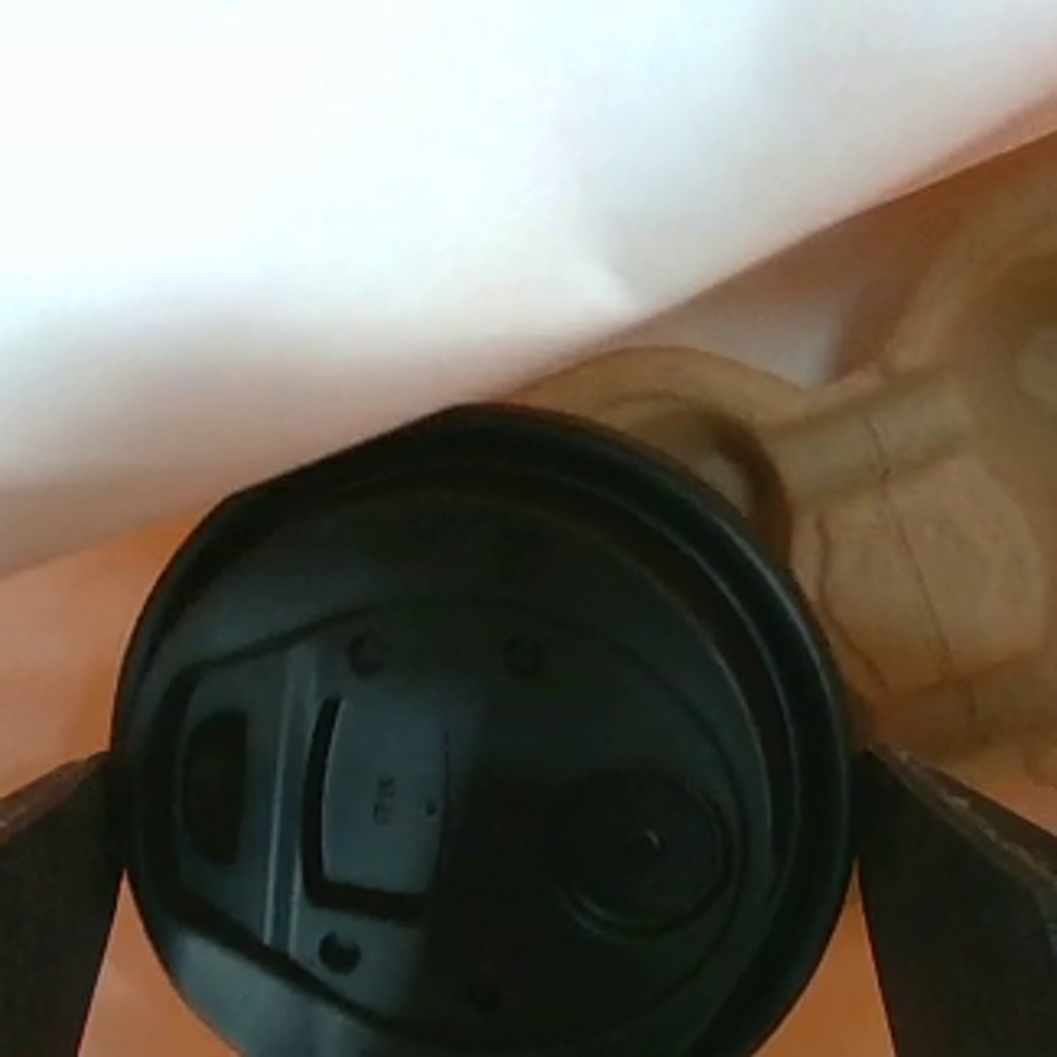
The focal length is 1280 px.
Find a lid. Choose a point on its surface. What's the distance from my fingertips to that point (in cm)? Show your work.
Where the fingertips would meet: pixel (486, 785), depth: about 14.9 cm
Lid: pixel (486, 759), depth: about 13.7 cm
Ahead = object depth - fingertip depth = 13.7 - 14.9 = -1.2 cm
Right of the fingertips: about 0.0 cm
Down from the fingertips: about -0.4 cm
Straight-line distance = sqrt(ahead^2 + right^2 + down^2) = sqrt((-1.2)^2 + 0.0^2 + (-0.4)^2) = 1.3 cm
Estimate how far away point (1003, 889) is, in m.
0.10
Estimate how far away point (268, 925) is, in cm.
13.9
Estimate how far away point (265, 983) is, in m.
0.14
